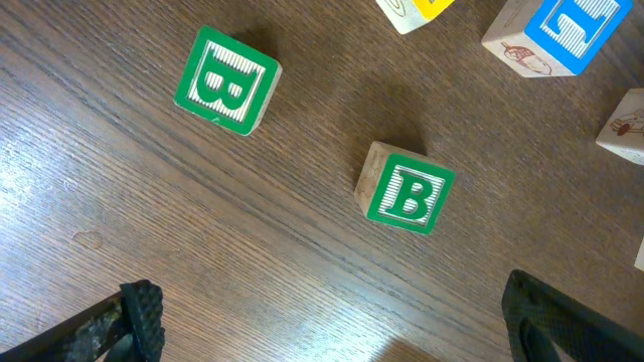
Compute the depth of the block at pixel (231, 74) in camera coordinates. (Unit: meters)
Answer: 0.118 m
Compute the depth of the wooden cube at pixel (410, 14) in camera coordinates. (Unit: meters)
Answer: 0.126 m
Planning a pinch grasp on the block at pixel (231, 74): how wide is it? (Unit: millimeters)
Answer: 31 mm
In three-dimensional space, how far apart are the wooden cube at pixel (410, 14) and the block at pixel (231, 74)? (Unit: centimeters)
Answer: 7.2 cm
